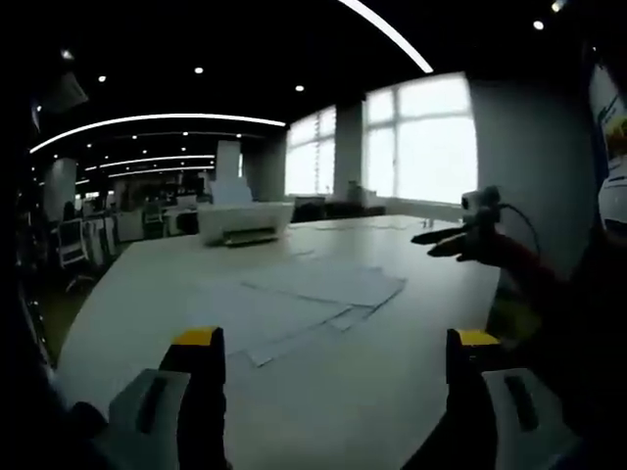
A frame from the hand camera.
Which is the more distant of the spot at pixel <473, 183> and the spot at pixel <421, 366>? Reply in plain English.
The spot at pixel <473, 183>, it's more distant.
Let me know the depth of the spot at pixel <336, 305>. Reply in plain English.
It's 37.5 centimetres away.
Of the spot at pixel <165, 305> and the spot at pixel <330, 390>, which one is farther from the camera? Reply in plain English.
That would be the spot at pixel <165, 305>.
